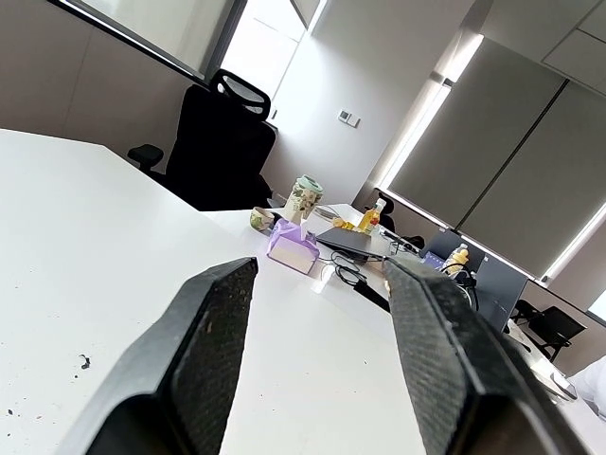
In this photo, of point x=405, y=433 and point x=254, y=95, the one closer to the camera is point x=405, y=433.
The Euclidean distance from point x=405, y=433 to point x=340, y=433 measures 102 millimeters.
From the viewpoint of this photo, point x=307, y=192 is 795 millimeters away.
Checking point x=365, y=224 against point x=340, y=433, the farther from the camera turns out to be point x=365, y=224.
The depth of point x=144, y=260 is 373 millimeters.
The camera's distance to point x=222, y=328 comes out to 73 millimeters.
The distance separating point x=222, y=328 and point x=254, y=95 is roughly 1712 millimeters.
